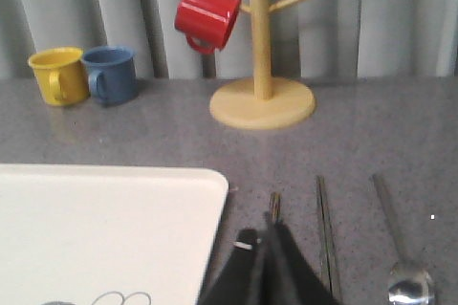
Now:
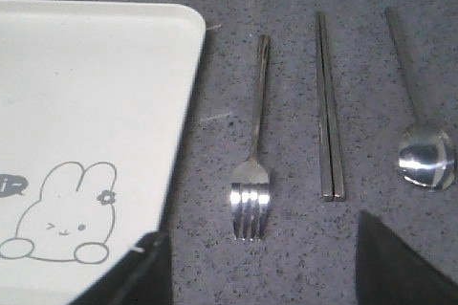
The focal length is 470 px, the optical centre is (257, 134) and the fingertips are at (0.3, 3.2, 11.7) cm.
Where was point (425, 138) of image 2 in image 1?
[410, 276]
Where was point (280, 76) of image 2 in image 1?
[288, 225]
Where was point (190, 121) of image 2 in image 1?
[214, 259]
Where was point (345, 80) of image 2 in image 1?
[342, 228]
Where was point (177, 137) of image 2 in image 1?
[203, 272]
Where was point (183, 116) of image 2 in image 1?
[208, 255]
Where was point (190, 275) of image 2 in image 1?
out of view
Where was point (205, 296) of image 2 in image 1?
out of view
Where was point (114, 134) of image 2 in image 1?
[150, 269]
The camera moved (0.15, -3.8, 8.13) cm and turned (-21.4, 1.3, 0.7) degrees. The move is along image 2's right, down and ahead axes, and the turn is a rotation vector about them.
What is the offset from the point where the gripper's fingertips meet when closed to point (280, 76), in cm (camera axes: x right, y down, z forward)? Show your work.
Match in image 1: (288, 225)
Lens distortion: small
With the camera's turn undone = (288, 225) rotated by (21.4, -1.3, -0.7) degrees = (277, 47)
Parallax in y = 47 - 76 = -29 px
Pixels from centre = 47 - 134 = -87 px
Depth = (focal length · move down - pixels from centre · move ahead) / parallax = (470 · (-3.8) - (-87) · 8.13) / (-29) = (-1786 - (-707.31)) / (-29) = -1078.69 / (-29) = 37.2 cm
Right of the camera = (x - centre x) · depth / focal length = (280 - 257) · 37.2 / 470 = 1.8 cm
Down from the camera = (y - centre y) · depth / focal length = (76 - 134) · 37.2 / 470 = -4.6 cm
Offset = (right, down, depth) - fingertips = (1.8, -4.6, 37.2) - (0.3, 3.2, 11.7) = (1.5, -7.8, 25.5) cm
Between the fingers? no
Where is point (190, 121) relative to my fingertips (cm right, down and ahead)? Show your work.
Match in image 1: (214, 259)
Lens distortion: small
With the camera's turn undone = (214, 259) rotated by (21.4, -1.3, -0.7) degrees = (205, 81)
Parallax in y = 81 - 121 = -40 px
Pixels from centre = 81 - 134 = -53 px
Depth = (focal length · move down - pixels from centre · move ahead) / parallax = (470 · (-3.8) - (-53) · 8.13) / (-40) = (-1786 - (-430.89)) / (-40) = -1355.11 / (-40) = 33.9 cm
Right of the camera = (x - centre x) · depth / focal length = (190 - 257) · 33.9 / 470 = -4.8 cm
Down from the camera = (y - centre y) · depth / focal length = (121 - 134) · 33.9 / 470 = -0.9 cm
Offset = (right, down, depth) - fingertips = (-4.8, -0.9, 33.9) - (0.3, 3.2, 11.7) = (-5.1, -4.1, 22.2) cm
Between the fingers? no
